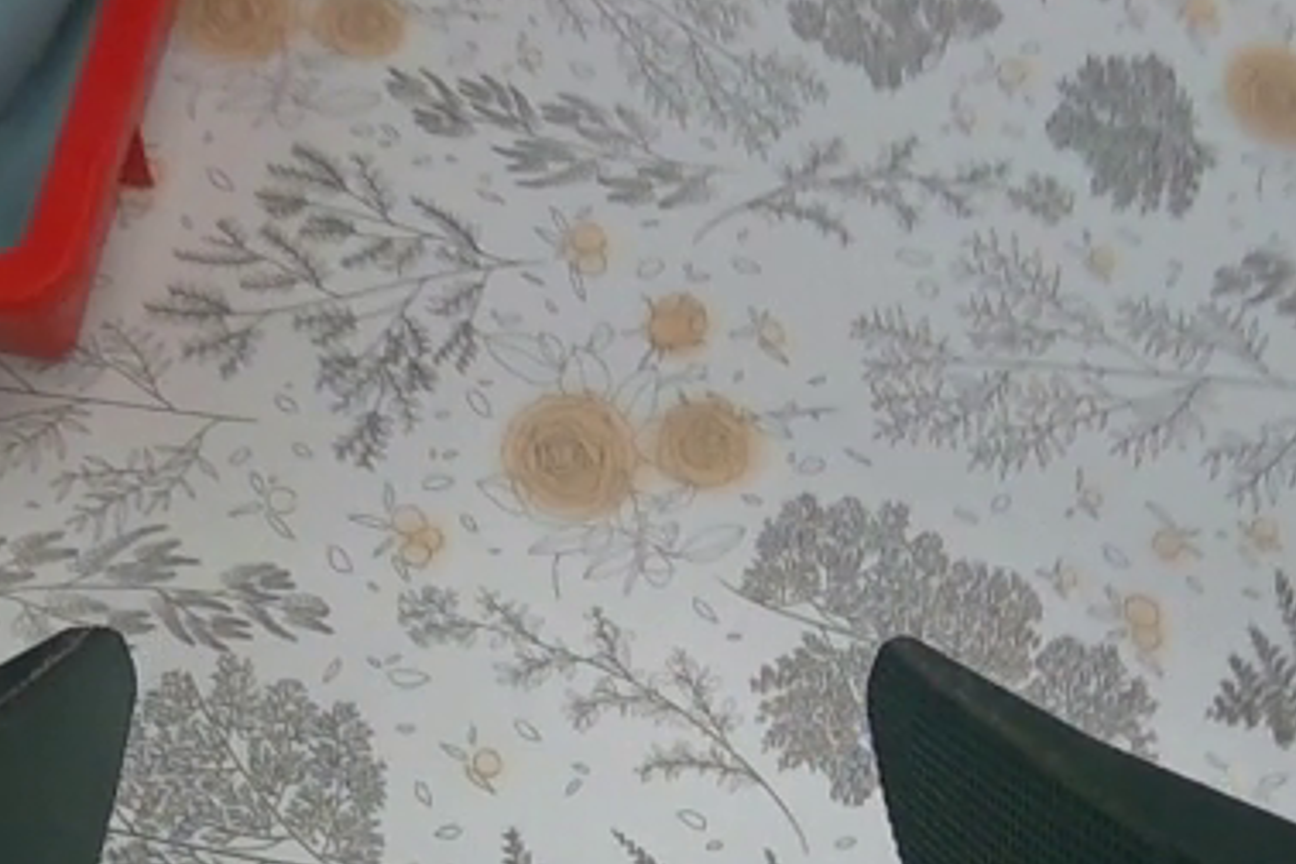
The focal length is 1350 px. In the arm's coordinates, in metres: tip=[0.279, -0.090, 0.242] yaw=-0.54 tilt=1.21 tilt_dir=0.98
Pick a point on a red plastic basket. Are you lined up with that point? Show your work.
Red plastic basket: at (22, 296)
Spot straight below the gripper: (381, 840)
Offset right in the image ≈ -0.091 m
Offset up in the image ≈ 0.113 m
Image right, in the arm's axes = (cos(yaw), sin(yaw)) = (cos(-0.54), sin(-0.54)) = (0.858, -0.514)
Image up, in the arm's axes = (-sin(yaw), cos(yaw)) = (0.514, 0.858)
Move = offset right * image right + offset up * image up = -0.091 * (0.858, -0.514) + 0.113 * (0.514, 0.858) = (-0.020, 0.144) m
New position = tip + move = (0.279, -0.090) + (-0.020, 0.144) = (0.259, 0.054) m
Distance to move = sqrt((-0.020)^2 + 0.144^2) = 0.145 m
Lined up (within 0.02 m)? 0.145 >= 0.02, so no
